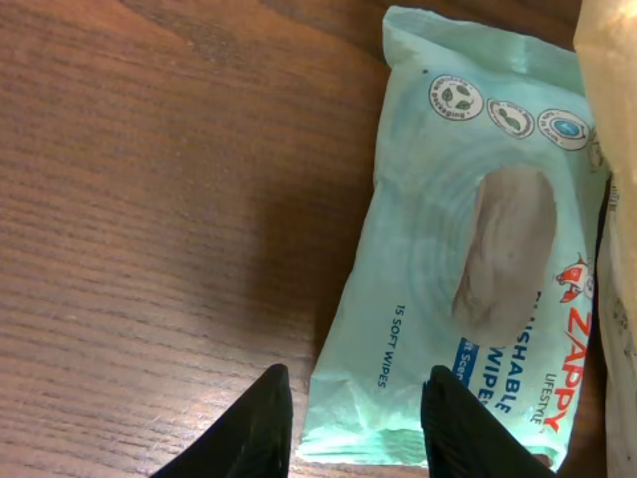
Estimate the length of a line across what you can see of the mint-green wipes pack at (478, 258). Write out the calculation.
Actual size: about 5.8 cm
Edge pixels: (362, 235), (592, 281)
Size in the image = sqrt((592 - 362)^2 + (281 - 235)^2) = 235 px
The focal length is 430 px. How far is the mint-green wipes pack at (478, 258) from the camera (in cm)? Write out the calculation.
Depth = focal length * actual size / size in the image = 430 * 5.8 / 235 = 10.6 cm
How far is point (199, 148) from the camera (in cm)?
12.6
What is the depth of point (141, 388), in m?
0.127
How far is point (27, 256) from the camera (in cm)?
12.1
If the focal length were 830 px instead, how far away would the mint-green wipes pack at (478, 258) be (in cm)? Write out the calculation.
Depth = focal length * actual size / size in the image = 830 * 5.8 / 235 = 20.5 cm
